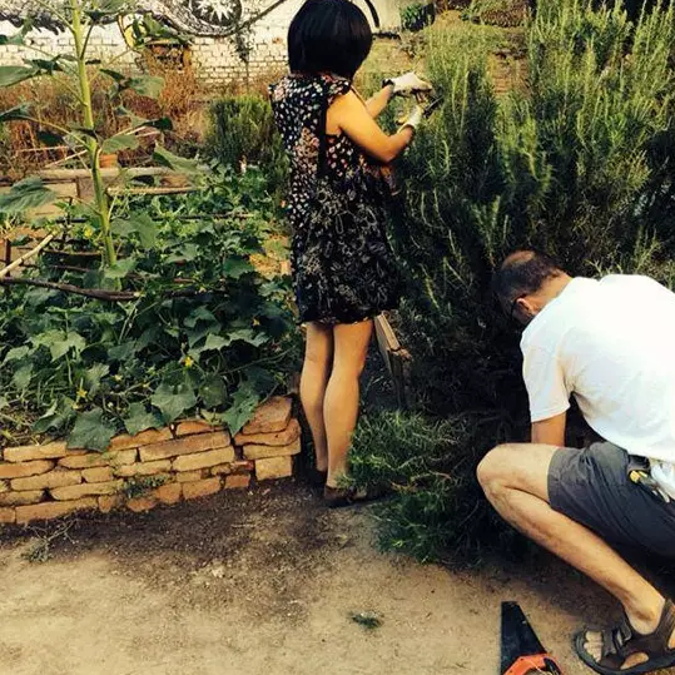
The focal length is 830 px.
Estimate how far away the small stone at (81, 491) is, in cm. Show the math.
Endpoints: (50, 494), (121, 485)
Real size ~ 28.5 cm
Apparent size = sqrt((121 - 50)**2 + (494 - 485)**2) = 72 px
Depth = focal length * real size / apparent size = 830 * 28.5 / 72 = 328.5 cm
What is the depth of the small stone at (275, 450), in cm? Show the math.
Endpoints: (242, 453), (301, 446)
Real size ~ 24.5 cm
Apparent size = sqrt((301 - 242)**2 + (453 - 446)**2) = 59 px
Depth = focal length * real size / apparent size = 830 * 24.5 / 59 = 344.7 cm
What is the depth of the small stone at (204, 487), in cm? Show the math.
Endpoints: (182, 492), (221, 484)
Real size ~ 16.5 cm
Apparent size = sqrt((221 - 182)**2 + (492 - 484)**2) = 40 px
Depth = focal length * real size / apparent size = 830 * 16.5 / 40 = 342.4 cm
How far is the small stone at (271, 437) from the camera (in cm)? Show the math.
Endpoints: (236, 443), (300, 429)
Real size ~ 27.2 cm
Apparent size = sqrt((300 - 236)**2 + (443 - 429)**2) = 66 px
Depth = focal length * real size / apparent size = 830 * 27.2 / 66 = 342.1 cm
